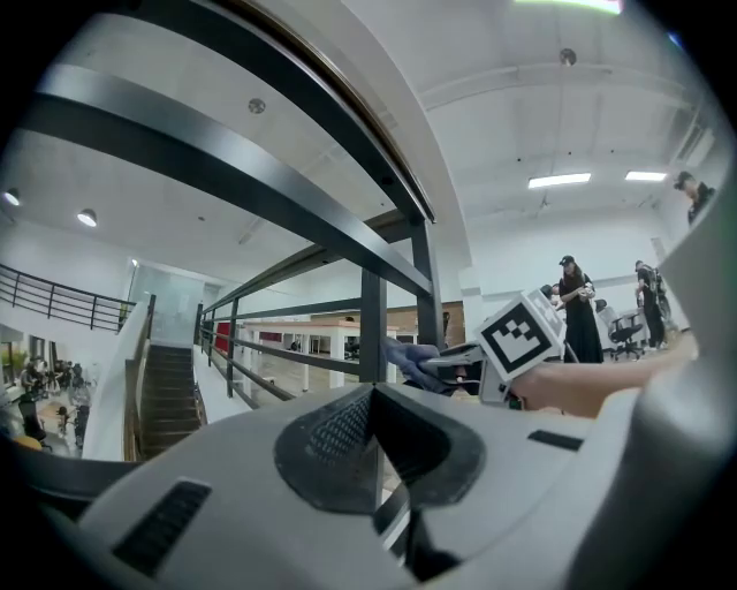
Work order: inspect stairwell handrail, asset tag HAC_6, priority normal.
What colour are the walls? The walls are white.
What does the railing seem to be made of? The railing seems to be made of metal.
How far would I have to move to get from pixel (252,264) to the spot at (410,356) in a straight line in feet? about 22.2 ft
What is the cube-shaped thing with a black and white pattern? A fiducial marker cube
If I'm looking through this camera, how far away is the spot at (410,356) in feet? about 0.9 ft
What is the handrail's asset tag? The handrail's asset tag is HAC_6.
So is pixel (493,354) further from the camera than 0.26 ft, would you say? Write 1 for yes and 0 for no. 1
